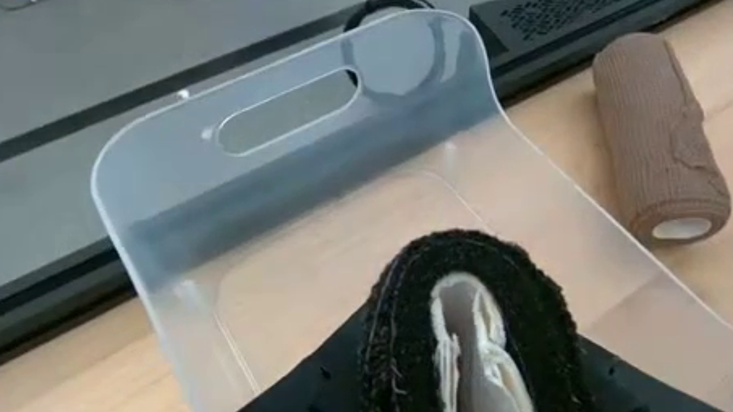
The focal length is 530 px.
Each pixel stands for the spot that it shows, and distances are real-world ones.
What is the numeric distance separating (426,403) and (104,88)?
5.878ft

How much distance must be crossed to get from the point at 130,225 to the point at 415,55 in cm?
11.8

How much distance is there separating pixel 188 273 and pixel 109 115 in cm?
153.7

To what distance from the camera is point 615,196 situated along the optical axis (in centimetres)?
23.8

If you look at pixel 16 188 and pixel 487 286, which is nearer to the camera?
pixel 487 286

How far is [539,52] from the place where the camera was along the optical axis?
0.898 feet

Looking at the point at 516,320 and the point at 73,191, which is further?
the point at 73,191

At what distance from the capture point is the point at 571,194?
0.24 meters

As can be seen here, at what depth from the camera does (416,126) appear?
0.23 metres

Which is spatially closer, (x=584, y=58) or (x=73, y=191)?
(x=584, y=58)

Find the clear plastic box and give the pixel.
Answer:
[358, 167]

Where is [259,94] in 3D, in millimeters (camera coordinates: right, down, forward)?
(-36, -38, 184)

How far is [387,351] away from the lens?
0.07 m

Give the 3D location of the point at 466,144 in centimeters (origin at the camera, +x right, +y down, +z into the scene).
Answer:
(4.9, -3.0, 25.5)

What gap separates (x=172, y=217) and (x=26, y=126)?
1647 mm

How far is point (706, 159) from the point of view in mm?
206

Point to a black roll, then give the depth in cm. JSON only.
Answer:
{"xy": [476, 361], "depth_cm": 6.6}

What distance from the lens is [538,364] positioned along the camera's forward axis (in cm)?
6.6

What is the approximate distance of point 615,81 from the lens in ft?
0.80
